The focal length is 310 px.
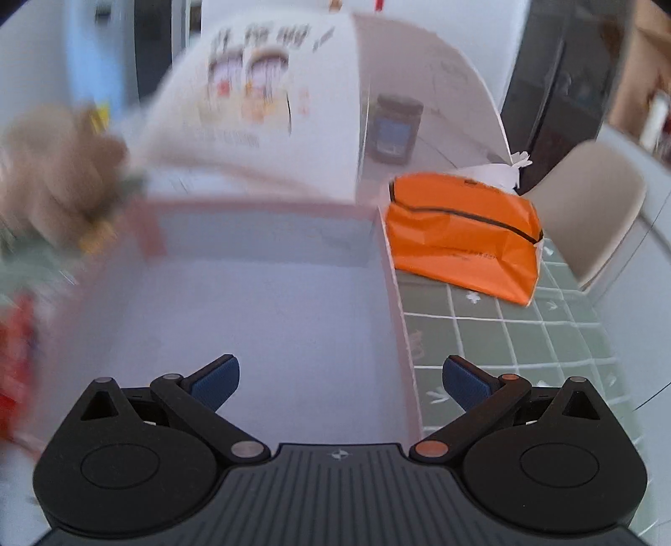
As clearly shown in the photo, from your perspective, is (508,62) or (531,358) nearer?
(531,358)

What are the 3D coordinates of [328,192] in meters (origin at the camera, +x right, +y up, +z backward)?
(-0.010, 0.092, -0.309)

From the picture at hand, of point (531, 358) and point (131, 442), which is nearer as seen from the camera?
point (131, 442)

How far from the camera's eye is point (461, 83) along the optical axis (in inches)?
16.14

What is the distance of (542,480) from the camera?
40 mm

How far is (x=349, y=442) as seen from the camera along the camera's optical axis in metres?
0.18

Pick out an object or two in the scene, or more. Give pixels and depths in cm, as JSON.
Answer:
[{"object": "dark jar", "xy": [394, 126], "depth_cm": 39.4}, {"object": "orange bag", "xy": [461, 240], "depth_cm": 24.1}, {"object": "beige chair", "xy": [587, 210], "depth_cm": 77.1}]

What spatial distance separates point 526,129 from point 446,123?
54.42 inches

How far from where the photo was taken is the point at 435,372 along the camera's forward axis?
0.22 metres

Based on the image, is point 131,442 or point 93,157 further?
point 93,157

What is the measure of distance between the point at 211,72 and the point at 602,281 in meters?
1.11

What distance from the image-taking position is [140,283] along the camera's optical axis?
239mm

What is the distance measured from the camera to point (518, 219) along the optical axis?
235 millimetres

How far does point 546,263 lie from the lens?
330mm

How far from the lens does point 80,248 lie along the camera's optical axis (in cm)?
24.7

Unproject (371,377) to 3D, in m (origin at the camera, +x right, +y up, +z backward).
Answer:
(0.023, -0.066, -0.212)

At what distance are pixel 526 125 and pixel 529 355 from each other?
1.66m

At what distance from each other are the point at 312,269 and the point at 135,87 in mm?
3245
